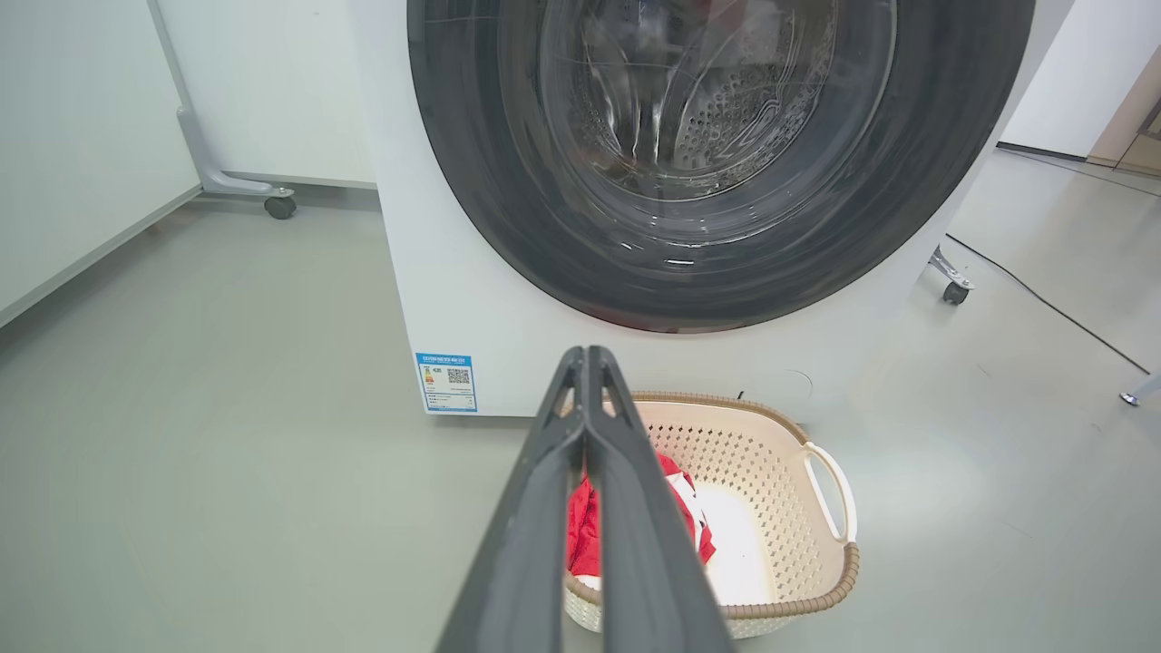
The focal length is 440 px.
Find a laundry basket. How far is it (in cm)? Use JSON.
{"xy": [762, 472], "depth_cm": 54.7}
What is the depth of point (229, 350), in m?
0.72
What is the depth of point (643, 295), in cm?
46.7
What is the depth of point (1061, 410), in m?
0.80
